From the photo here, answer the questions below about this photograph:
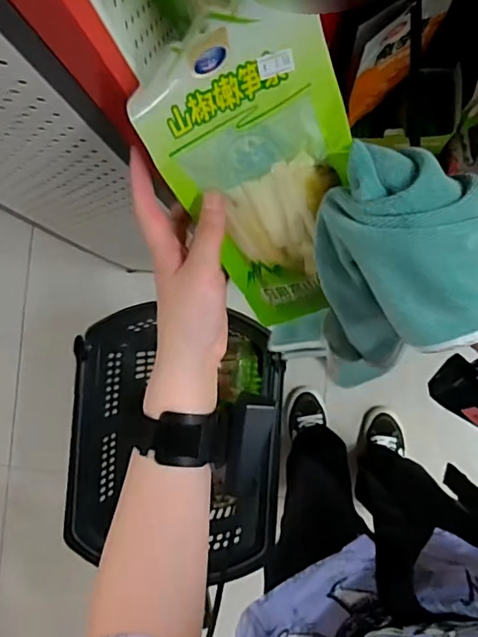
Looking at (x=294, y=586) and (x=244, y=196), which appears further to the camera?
(x=294, y=586)

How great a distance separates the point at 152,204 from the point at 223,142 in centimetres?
7.2

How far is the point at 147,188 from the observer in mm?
368

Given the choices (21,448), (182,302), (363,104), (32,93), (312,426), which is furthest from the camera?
(21,448)

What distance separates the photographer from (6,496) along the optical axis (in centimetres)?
135.1

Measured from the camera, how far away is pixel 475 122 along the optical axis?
0.82 m

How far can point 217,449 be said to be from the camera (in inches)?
14.31

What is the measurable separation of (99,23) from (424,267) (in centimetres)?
23.8

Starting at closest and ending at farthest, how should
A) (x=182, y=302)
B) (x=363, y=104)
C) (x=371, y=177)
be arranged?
(x=371, y=177), (x=182, y=302), (x=363, y=104)

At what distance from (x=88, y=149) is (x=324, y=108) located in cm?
26.7

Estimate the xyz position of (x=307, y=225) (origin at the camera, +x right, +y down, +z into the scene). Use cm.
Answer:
(4.5, -6.1, 34.2)

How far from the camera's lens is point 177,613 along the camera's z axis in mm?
349

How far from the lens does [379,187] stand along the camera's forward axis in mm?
289

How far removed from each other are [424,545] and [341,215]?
36.2cm

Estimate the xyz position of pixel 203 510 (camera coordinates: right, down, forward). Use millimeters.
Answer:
(-25, 135, 367)

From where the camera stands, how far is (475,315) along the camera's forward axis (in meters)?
0.28

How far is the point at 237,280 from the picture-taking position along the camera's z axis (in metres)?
0.40

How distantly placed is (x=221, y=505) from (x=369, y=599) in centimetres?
77.2

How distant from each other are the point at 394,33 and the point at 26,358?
114.5cm

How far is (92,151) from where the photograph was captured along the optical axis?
1.593ft

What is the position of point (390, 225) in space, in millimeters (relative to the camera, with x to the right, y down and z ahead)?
(84, -51, 286)

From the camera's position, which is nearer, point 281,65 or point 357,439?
point 281,65
